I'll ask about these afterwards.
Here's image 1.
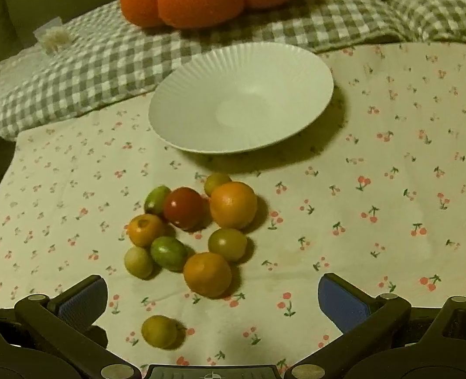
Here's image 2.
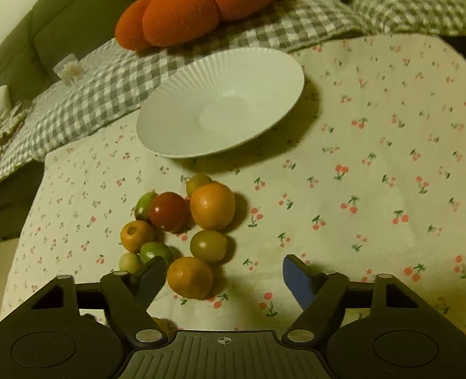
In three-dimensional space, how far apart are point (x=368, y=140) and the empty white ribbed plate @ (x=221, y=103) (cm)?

19.6

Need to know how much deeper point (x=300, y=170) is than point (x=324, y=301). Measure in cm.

16.3

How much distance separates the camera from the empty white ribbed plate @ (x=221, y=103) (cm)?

33.6

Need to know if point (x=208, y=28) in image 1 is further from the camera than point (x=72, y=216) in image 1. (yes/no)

yes

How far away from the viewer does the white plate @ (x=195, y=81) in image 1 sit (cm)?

41.1

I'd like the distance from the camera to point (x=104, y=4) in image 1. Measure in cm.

83.3

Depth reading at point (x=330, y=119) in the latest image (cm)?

26.0

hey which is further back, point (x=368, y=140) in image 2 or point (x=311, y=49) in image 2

point (x=311, y=49) in image 2

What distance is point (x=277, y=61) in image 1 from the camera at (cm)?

39.5

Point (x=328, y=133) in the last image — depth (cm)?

24.9

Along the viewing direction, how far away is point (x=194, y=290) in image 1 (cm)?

24.4

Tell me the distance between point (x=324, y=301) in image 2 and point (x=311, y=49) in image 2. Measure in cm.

35.7

